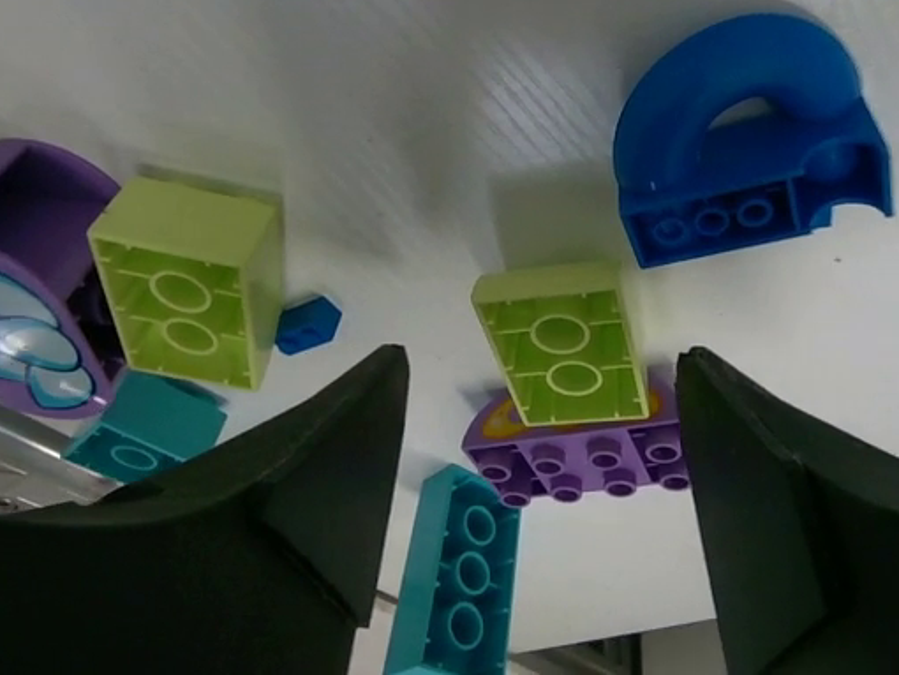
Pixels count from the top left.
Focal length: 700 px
(1) Give the lateral move that would center the gripper on the lime green brick @ (189, 256). No need to be exact.
Solution: left 71 millimetres
(2) Give the lateral move that would center the gripper on the purple brick @ (526, 462). No need to be exact.
Solution: left 5 millimetres
(3) Give the lateral move that would center the gripper on the blue brick @ (459, 578). No need to be exact.
Solution: left 26 millimetres
(4) Depth reading at the blue brick @ (459, 578)? No need to be exact.
Solution: about 216 millimetres
